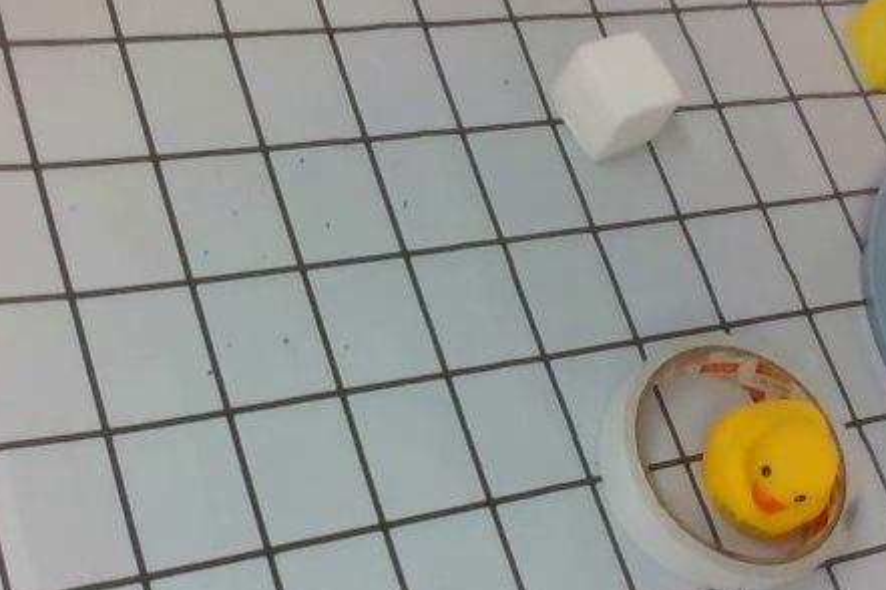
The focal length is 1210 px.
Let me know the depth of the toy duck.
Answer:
382 millimetres
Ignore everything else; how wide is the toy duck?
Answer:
40 millimetres
